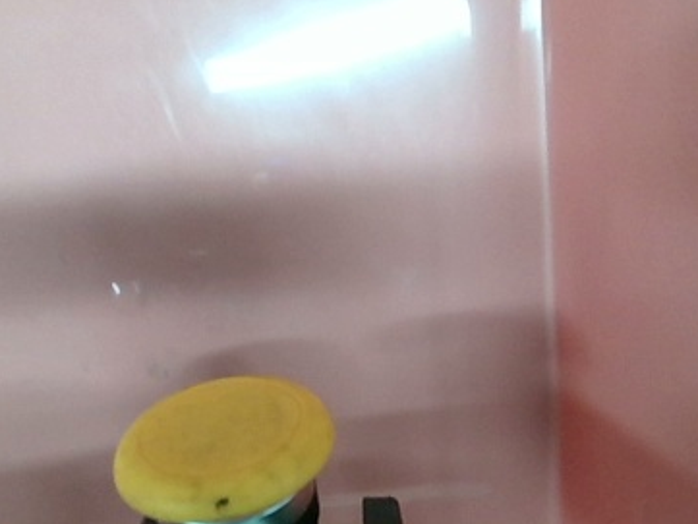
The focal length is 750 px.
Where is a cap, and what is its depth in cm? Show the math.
Position in the image: (225, 445)
Endpoints: (115, 484), (331, 419)
Size in pixels = √((331 - 115)² + (484 - 419)²) = 226 px
Physical size ≈ 4.1 cm
Distance = focal length × physical size / size in pixels = 750 × 4.1 / 226 = 13.6 cm
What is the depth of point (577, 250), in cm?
17.5
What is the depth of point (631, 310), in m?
0.152
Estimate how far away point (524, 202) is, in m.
0.193
